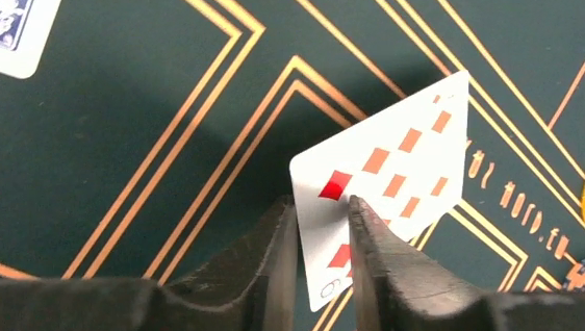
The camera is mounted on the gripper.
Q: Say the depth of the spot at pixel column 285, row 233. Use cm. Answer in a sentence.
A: The spot at pixel column 285, row 233 sits 12.0 centimetres from the camera.
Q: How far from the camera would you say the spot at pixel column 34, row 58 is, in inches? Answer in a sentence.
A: From the lens, the spot at pixel column 34, row 58 is about 4.8 inches away.
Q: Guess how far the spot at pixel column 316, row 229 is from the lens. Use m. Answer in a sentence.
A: The depth of the spot at pixel column 316, row 229 is 0.154 metres.
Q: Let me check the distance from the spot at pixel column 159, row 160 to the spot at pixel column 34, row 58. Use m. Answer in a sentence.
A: distance from the spot at pixel column 159, row 160 to the spot at pixel column 34, row 58 is roughly 0.042 metres
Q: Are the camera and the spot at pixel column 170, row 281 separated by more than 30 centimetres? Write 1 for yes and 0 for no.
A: 0
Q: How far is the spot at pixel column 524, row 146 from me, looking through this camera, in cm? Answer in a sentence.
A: From where the picture was taken, the spot at pixel column 524, row 146 is about 21.0 centimetres away.
